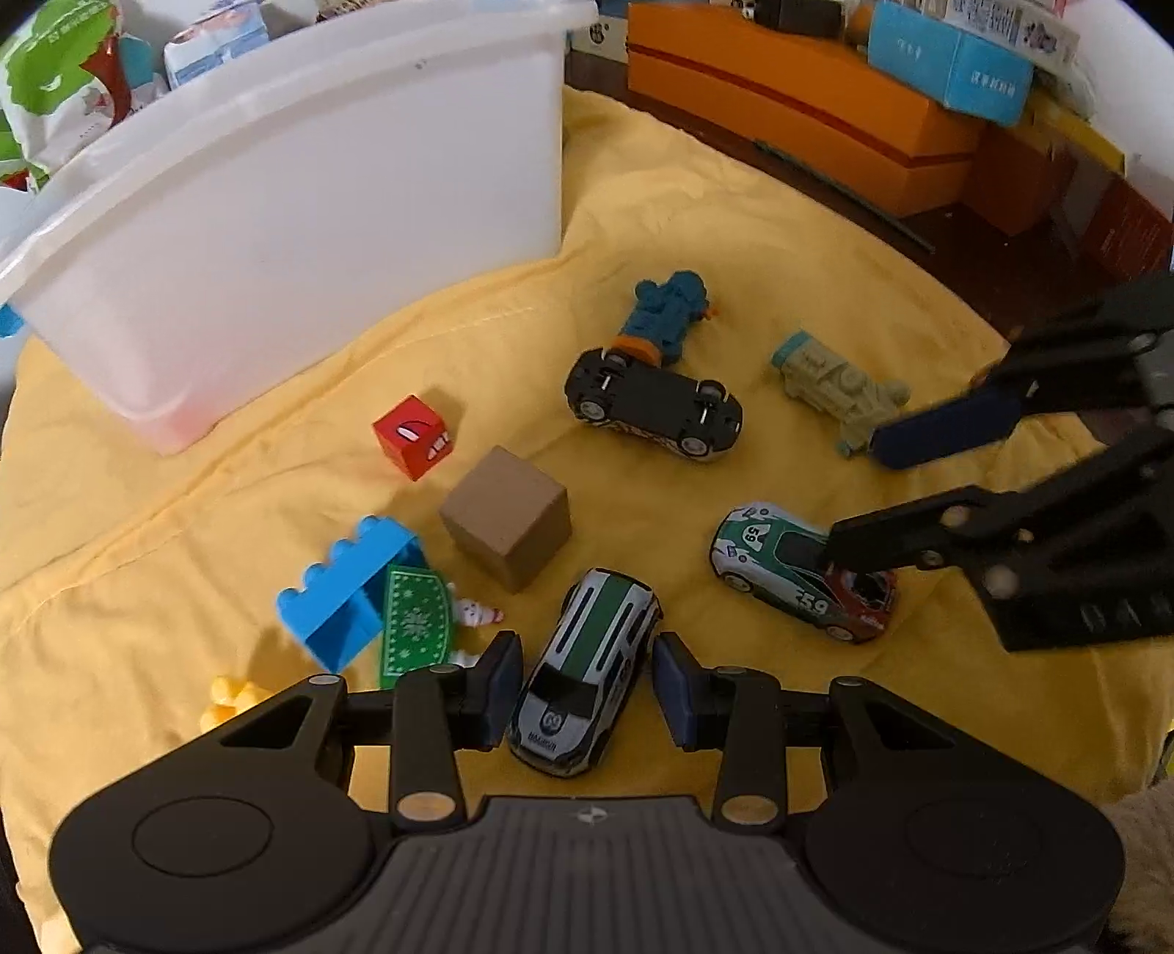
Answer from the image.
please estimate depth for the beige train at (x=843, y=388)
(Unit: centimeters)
roughly 19.0 cm
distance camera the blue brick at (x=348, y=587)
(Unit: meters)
roughly 0.151 m
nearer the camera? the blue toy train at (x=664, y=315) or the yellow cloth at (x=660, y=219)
the blue toy train
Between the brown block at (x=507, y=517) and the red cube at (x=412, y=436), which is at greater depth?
the red cube
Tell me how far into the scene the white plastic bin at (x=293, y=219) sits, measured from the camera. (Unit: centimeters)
roughly 16.2 cm
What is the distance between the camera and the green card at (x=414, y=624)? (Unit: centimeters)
roughly 15.0 cm
